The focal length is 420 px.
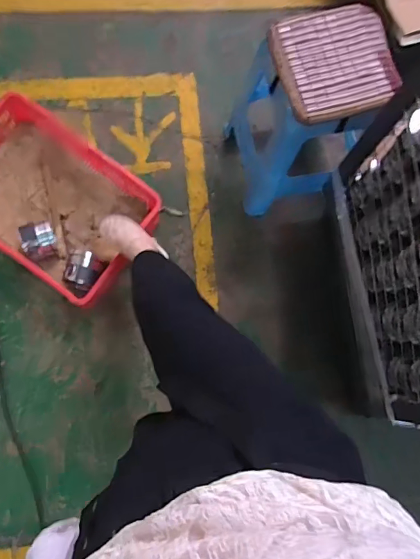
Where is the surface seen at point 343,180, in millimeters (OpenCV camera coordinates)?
(381, -279, 1298)

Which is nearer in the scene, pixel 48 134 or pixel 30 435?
pixel 30 435

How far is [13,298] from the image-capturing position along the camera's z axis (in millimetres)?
1372

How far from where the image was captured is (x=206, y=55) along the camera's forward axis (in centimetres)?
168.0

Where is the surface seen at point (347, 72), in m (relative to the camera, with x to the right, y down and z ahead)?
(0.333, -0.501, 1.137)

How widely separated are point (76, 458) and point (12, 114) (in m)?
1.12

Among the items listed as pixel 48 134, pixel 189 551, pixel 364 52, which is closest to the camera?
pixel 189 551

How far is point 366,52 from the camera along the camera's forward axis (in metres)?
1.16

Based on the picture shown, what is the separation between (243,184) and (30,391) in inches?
39.84

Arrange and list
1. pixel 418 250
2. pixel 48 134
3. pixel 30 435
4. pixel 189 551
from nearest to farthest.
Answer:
1. pixel 189 551
2. pixel 418 250
3. pixel 30 435
4. pixel 48 134

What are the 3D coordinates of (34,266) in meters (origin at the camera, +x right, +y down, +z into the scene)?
(-0.553, -0.039, 1.311)

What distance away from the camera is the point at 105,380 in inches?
52.33

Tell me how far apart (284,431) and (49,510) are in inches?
44.96

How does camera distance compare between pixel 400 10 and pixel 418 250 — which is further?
pixel 400 10

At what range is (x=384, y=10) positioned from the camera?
1546 mm

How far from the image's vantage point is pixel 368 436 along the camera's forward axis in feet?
4.29

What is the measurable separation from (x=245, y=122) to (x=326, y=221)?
0.42m

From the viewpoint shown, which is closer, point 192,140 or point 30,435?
point 30,435

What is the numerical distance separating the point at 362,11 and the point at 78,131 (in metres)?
0.90

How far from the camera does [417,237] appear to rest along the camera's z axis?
0.96 meters

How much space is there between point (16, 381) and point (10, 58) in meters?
1.13

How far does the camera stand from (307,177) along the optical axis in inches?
55.35

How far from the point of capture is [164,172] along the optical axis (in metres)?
1.55
